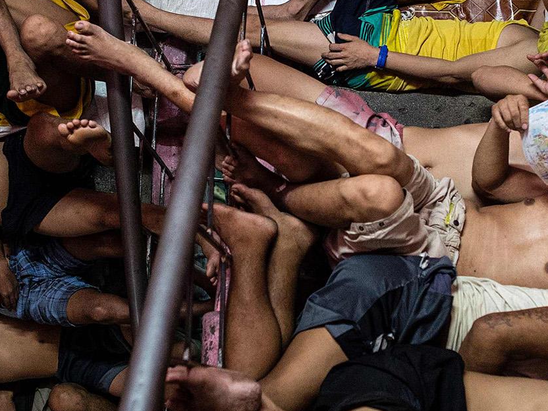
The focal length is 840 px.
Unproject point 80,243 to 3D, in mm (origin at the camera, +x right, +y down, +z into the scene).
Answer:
(-850, 164, 3788)

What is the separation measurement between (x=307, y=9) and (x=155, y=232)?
132cm

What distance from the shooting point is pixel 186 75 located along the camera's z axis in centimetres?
278

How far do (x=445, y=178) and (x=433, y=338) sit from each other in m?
0.69

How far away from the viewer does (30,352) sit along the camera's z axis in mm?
4119

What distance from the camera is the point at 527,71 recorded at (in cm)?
359

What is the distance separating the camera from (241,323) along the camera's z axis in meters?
2.89

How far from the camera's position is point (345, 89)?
3.63 metres

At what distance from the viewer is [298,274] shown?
10.6ft

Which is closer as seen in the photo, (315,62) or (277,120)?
(277,120)

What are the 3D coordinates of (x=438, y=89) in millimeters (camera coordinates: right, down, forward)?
(746, -524, 3764)

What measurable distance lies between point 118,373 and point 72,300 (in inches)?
15.1

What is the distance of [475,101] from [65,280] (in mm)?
2005

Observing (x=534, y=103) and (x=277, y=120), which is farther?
(x=534, y=103)

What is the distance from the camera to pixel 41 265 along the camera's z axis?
12.8 feet

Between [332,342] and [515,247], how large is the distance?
91 cm

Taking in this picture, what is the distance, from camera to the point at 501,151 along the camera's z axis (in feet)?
10.4

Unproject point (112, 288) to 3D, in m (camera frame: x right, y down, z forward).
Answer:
(-0.74, 0.38, 3.98)

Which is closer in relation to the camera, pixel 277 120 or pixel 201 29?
pixel 277 120

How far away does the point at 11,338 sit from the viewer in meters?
4.14

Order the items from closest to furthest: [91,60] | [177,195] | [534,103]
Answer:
1. [177,195]
2. [91,60]
3. [534,103]

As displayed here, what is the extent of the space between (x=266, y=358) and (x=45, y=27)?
1496 millimetres

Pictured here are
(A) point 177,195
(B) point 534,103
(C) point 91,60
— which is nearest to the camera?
(A) point 177,195
